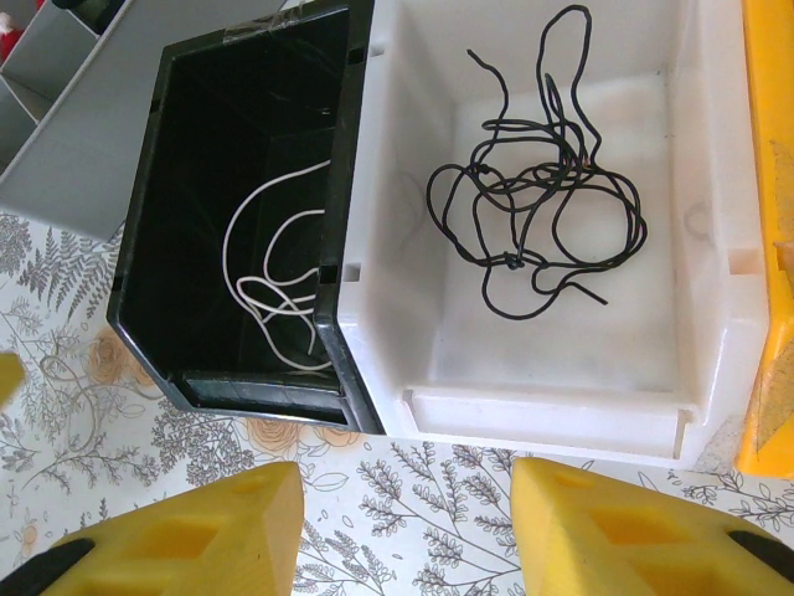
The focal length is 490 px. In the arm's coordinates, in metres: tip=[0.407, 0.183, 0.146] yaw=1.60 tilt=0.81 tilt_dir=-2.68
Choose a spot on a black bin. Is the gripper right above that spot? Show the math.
Black bin: at (257, 99)
Where the gripper would land: (525, 455)
Error right in the image ≈ -0.120 m
Error up in the image ≈ 0.186 m
Image right, in the arm's axes = (cos(yaw), sin(yaw)) = (cos(1.60), sin(1.60)) = (-0.029, 1.000)
Image up, in the arm's axes = (-sin(yaw), cos(yaw)) = (-1.000, -0.029)
Move = error right × image right + error up × image up = -0.120 × (-0.029, 1.000) + 0.186 × (-1.000, -0.029) = (-0.183, -0.125) m
Target = tip + move = (0.407, 0.183) + (-0.183, -0.125) = (0.224, 0.058) m
Distance to move = √((-0.183)² + (-0.125)²) = 0.222 m
Lined up (within 0.02 m)? 0.222 ≥ 0.02, so no
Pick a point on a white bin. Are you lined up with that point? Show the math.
White bin: at (635, 379)
Where the gripper would land: (525, 455)
Error right in the image ≈ 0.047 m
Error up in the image ≈ 0.030 m
Image right, in the arm's axes = (cos(yaw), sin(yaw)) = (cos(1.60), sin(1.60)) = (-0.029, 1.000)
Image up, in the arm's axes = (-sin(yaw), cos(yaw)) = (-1.000, -0.029)
Move = error right × image right + error up × image up = 0.047 × (-0.029, 1.000) + 0.030 × (-1.000, -0.029) = (-0.031, 0.046) m
Target = tip + move = (0.407, 0.183) + (-0.031, 0.046) = (0.376, 0.229) m
Distance to move = √((-0.031)² + 0.046²) = 0.055 m
Lined up (within 0.02 m)? 0.055 ≥ 0.02, so no
